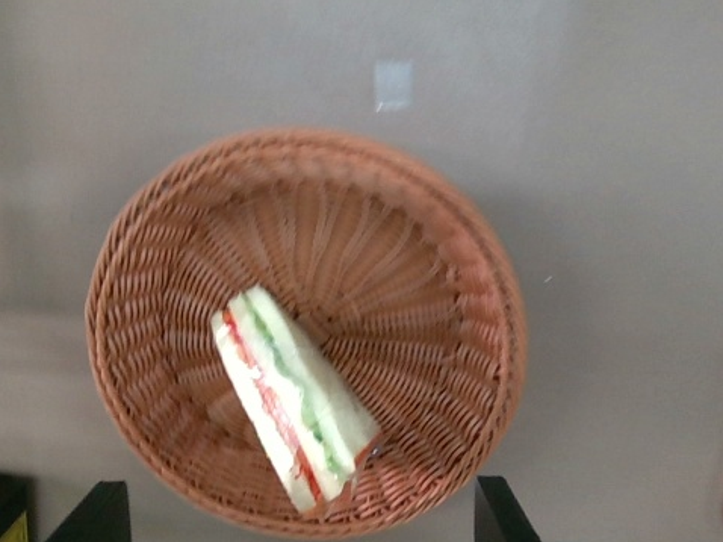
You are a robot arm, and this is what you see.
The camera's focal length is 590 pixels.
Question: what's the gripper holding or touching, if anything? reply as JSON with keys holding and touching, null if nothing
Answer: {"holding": null, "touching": null}

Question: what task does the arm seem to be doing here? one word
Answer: picking

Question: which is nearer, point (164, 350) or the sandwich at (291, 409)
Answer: The sandwich at (291, 409).

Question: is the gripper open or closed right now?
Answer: open

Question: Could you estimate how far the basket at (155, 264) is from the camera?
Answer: 0.416m.

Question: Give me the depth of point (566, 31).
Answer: 0.389m.

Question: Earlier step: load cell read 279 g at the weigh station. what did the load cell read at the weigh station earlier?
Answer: 279 g

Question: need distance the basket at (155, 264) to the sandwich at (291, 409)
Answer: 0.148m.

